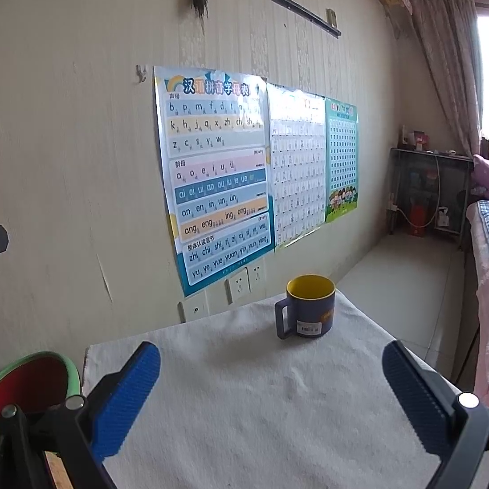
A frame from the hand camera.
**I need the width of the mug @ (307, 315). Report lengths in centimeters. A rough figure will do. Say it as you would aloud.**
ten centimetres

**distance from the mug @ (307, 315) to the poster @ (212, 116), in centimeters? A rough figure will do. Say it as you would aloud.**
fifty-four centimetres

**From this vantage point, how far off is the poster @ (212, 116), in centimeters? A rough figure will do. Say it as you would aloud.**
sixty-two centimetres

**Find the depth of the mug @ (307, 315). Report lengths in centimeters. A rough figure will do. Say it as you would aloud.**
forty-four centimetres

